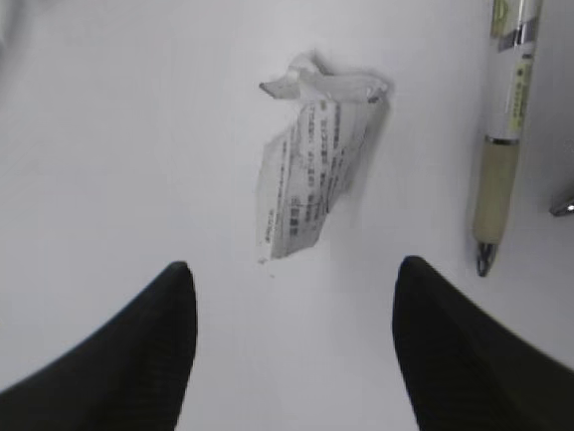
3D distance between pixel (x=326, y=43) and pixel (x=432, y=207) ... 7 centimeters
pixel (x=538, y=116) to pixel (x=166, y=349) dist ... 15 centimeters
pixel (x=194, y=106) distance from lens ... 20 centimeters
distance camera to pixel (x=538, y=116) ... 17 centimeters
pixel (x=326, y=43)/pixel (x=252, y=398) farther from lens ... Pixel (x=252, y=398)
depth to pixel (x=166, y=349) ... 10 centimeters
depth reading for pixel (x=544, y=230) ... 18 centimeters
